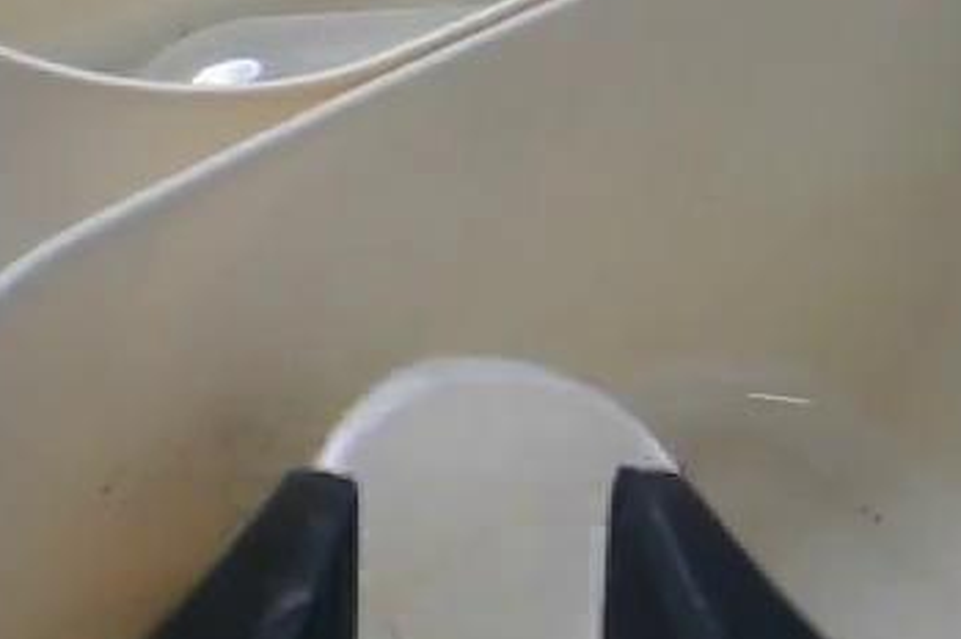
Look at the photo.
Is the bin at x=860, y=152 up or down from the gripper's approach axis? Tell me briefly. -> You'd move down.
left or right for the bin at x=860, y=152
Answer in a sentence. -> The side of the gripper that the bin at x=860, y=152 is on is the right.
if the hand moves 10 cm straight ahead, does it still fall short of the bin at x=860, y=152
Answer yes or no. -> yes
